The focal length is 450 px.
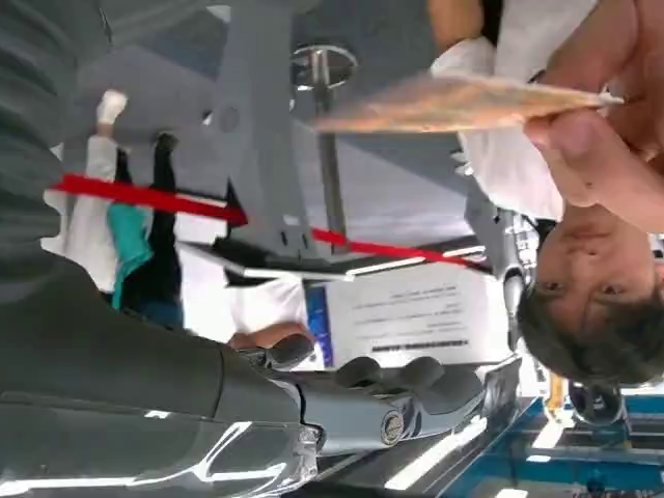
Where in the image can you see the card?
(448, 105)

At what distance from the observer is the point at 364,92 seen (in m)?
2.38

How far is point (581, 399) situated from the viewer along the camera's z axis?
67.12 inches

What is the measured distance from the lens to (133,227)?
6.643 feet

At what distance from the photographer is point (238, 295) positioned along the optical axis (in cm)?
213.2

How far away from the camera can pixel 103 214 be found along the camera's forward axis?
6.380ft

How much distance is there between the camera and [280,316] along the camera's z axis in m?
2.12

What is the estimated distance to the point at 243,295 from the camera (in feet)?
6.95

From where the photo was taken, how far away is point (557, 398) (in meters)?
1.68
